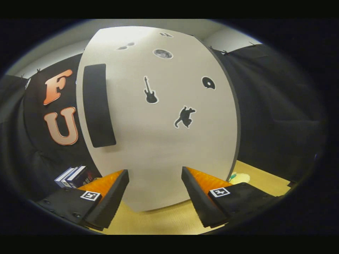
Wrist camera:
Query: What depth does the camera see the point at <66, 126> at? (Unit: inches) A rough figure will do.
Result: Roughly 23 inches.
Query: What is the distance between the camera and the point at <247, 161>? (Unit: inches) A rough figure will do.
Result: Roughly 40 inches.
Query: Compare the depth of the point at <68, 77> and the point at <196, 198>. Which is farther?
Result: The point at <68, 77>.
